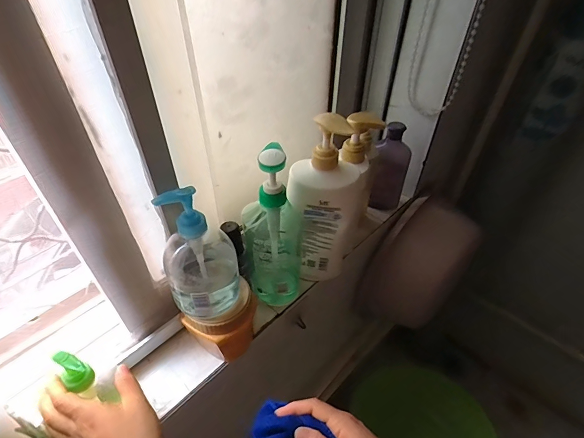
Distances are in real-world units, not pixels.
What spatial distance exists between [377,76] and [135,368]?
640 mm

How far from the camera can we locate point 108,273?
383 mm

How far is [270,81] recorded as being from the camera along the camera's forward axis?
478mm

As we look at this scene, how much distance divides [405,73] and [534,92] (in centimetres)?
29.2

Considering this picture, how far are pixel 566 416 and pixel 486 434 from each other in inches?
21.63

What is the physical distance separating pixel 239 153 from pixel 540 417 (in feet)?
5.243

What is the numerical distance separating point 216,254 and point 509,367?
1.379m

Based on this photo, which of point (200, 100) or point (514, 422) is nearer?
point (200, 100)

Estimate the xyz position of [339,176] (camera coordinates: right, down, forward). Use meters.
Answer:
(0.060, -0.053, 0.480)

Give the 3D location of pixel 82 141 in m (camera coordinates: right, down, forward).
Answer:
(-0.189, -0.069, 0.316)

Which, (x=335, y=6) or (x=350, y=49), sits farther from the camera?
(x=350, y=49)

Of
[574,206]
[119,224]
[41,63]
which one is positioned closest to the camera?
[41,63]

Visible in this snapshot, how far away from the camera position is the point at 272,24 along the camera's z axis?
440 millimetres

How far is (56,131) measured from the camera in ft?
0.961

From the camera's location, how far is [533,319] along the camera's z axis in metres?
1.148

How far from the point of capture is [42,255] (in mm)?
489

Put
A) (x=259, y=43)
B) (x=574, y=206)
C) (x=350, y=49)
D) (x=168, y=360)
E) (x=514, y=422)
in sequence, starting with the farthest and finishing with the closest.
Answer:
1. (x=514, y=422)
2. (x=574, y=206)
3. (x=350, y=49)
4. (x=168, y=360)
5. (x=259, y=43)

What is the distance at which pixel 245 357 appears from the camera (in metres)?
0.776

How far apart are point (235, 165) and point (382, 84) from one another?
14.17 inches

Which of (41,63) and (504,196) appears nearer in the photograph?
(41,63)

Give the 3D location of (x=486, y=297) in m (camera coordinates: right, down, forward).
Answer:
(0.644, 0.266, 1.212)

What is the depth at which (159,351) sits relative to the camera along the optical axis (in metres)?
0.496

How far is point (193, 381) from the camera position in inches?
18.46
